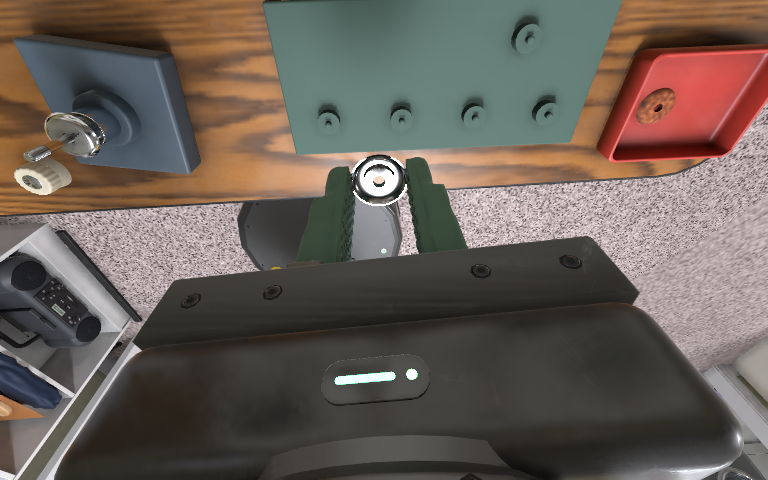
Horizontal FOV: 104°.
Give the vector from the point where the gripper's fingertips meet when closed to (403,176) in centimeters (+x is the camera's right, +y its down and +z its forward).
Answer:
(1.3, -0.1, -0.1)

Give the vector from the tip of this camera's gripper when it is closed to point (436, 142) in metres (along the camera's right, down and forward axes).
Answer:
(0.049, -0.055, 0.111)

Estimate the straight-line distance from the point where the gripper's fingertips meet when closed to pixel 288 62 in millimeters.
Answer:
140

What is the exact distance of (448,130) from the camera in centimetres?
26.5

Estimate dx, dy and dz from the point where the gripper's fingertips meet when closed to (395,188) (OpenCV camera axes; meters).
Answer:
(0.009, 0.004, 0.004)

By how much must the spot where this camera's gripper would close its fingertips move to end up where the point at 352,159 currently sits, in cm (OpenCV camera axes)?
(-2.7, -4.4, 12.7)

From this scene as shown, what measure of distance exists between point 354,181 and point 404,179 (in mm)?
26

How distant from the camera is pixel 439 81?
24.0 cm

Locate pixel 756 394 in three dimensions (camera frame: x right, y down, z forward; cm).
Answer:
(253.8, 105.3, 207.1)

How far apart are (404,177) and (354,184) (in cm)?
2.7

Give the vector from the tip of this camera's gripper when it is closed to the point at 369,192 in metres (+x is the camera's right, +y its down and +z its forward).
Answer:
(-0.005, 0.006, 0.005)

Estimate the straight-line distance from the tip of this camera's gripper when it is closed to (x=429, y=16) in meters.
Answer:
0.14

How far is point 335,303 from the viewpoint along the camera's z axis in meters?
0.07

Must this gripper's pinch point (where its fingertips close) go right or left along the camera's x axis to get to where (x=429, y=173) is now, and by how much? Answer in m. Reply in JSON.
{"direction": "right", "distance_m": 0.023}

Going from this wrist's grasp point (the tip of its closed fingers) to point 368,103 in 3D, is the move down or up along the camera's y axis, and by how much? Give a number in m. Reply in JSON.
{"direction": "up", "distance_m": 0.080}

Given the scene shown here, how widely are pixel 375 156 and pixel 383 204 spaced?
0.03m

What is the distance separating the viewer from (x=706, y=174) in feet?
3.96

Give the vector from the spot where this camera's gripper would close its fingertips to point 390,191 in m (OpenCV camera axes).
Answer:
(0.006, 0.006, 0.005)

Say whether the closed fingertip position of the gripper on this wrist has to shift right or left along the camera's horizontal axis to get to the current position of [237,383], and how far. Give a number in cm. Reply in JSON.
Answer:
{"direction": "left", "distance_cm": 2.5}

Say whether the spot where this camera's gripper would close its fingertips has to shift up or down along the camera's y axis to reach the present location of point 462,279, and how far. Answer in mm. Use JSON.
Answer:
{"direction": "down", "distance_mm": 41}
